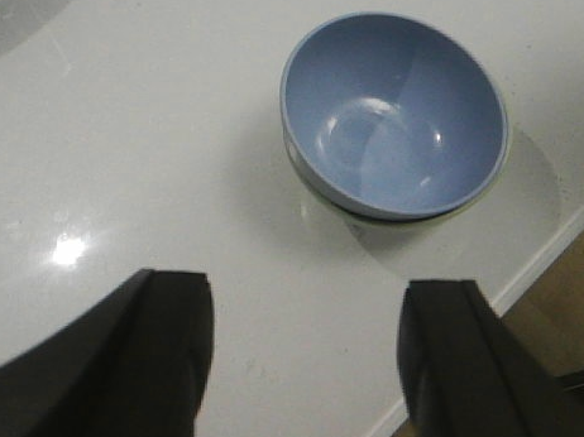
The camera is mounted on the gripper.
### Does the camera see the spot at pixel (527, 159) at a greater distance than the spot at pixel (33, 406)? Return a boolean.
True

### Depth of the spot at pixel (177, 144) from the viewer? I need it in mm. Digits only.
441

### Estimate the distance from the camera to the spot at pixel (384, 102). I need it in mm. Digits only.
407

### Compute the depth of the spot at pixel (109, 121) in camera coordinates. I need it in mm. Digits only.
455

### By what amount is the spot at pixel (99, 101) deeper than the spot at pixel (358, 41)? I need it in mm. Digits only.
82

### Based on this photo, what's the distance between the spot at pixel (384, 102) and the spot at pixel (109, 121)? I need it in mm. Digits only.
201

